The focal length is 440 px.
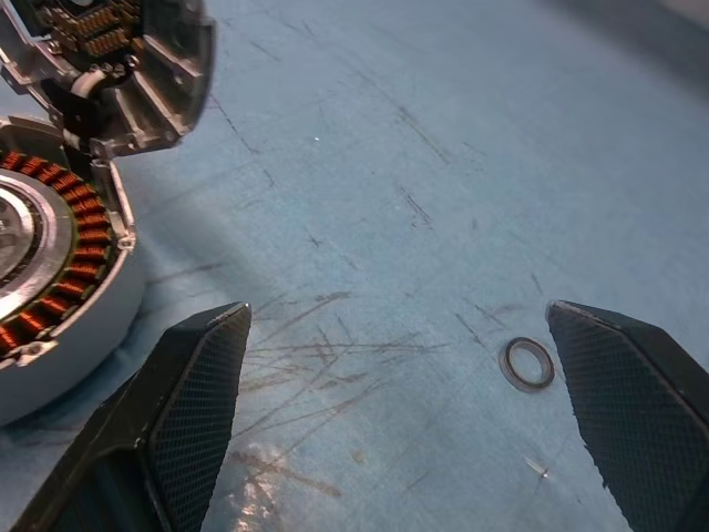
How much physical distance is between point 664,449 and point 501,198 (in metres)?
0.164

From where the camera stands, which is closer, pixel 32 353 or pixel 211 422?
pixel 211 422

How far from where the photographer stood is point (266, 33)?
0.257 metres

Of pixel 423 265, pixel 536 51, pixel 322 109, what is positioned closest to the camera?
pixel 423 265

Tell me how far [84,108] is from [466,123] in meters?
0.195

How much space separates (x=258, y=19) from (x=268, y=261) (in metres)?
0.182

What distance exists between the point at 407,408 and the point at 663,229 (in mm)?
186

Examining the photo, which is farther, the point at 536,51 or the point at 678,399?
the point at 536,51

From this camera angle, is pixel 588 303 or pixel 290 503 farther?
pixel 588 303

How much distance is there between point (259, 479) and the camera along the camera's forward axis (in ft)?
0.400

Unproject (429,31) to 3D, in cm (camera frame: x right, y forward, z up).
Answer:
(5.8, 30.3, 16.4)

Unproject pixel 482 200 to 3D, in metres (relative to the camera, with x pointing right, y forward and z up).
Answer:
(0.066, 0.211, 0.032)

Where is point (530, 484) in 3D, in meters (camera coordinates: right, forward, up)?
(0.059, 0.137, -0.070)

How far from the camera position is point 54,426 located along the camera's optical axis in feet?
0.388

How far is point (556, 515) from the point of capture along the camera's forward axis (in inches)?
5.26

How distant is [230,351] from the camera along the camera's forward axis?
0.090 meters

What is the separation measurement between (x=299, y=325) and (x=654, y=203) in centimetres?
21.9

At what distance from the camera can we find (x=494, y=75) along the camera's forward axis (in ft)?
0.941

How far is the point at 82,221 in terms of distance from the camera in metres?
0.121

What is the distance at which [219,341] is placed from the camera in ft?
0.272

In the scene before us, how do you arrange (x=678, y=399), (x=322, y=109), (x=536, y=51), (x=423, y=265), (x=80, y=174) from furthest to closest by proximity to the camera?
1. (x=536, y=51)
2. (x=322, y=109)
3. (x=423, y=265)
4. (x=80, y=174)
5. (x=678, y=399)

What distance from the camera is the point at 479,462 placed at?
0.138 m

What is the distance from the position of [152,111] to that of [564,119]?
10.04 inches
